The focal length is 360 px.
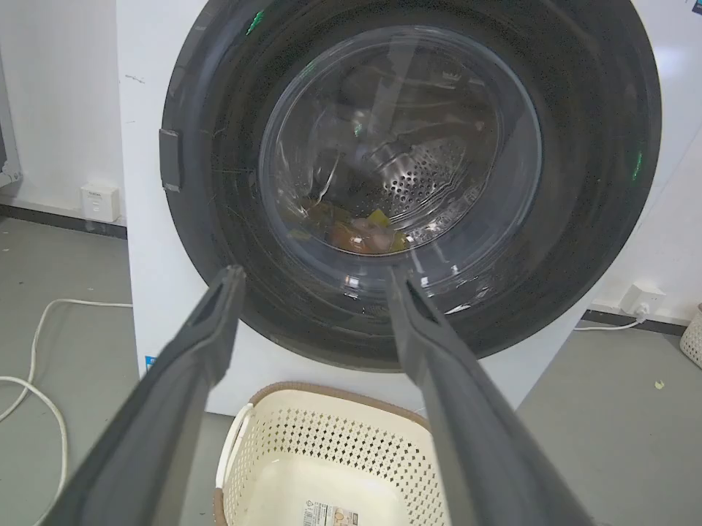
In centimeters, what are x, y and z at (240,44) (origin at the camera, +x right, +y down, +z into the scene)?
(-10.1, -20.1, 31.2)

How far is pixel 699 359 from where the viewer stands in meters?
1.148

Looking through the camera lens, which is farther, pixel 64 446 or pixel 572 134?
pixel 64 446

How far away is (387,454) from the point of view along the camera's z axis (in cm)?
58.9

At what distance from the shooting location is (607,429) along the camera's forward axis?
2.755ft

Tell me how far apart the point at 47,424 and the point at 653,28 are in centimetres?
95.1

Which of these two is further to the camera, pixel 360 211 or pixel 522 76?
pixel 360 211

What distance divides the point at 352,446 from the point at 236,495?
19.7 cm

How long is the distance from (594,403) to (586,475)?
0.230 meters

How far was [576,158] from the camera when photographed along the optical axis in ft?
1.238

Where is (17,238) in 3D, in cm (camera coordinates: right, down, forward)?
(-97.3, -7.0, 93.4)

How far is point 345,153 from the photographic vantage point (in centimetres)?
43.4

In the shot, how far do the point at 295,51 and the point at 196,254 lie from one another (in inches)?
9.72

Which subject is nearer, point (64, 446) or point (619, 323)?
point (64, 446)

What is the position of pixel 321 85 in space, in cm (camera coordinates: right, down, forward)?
(-3.2, -18.9, 37.5)

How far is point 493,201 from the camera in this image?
449 millimetres

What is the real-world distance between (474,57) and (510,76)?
0.131ft

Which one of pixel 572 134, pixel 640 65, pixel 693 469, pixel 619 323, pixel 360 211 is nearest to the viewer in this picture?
pixel 640 65

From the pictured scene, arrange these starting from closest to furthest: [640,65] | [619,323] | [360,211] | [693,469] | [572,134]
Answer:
[640,65]
[572,134]
[360,211]
[693,469]
[619,323]

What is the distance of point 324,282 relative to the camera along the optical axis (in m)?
0.475

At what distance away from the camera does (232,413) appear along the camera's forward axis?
0.605 metres

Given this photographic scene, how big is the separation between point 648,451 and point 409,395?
2.067 ft

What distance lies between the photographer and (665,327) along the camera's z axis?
1.257 meters
